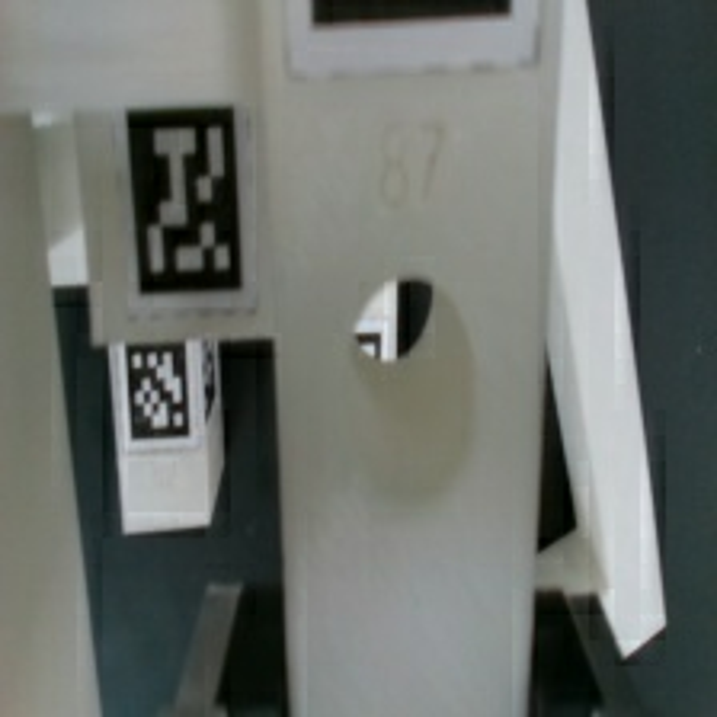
Prompt: Which is closest to the camera between the point at x=177, y=232 and the point at x=158, y=497? Tell me briefly.
Response: The point at x=177, y=232 is closer to the camera.

Prompt: Depth of the point at x=571, y=232 from the viewer? Roughly is fine. Tell me briefly.
Response: 7 inches, roughly.

Prompt: whether the point at x=632, y=420 is farther from the viewer than the point at x=168, y=174
Write 1 for yes and 0 for no.
Response: 1

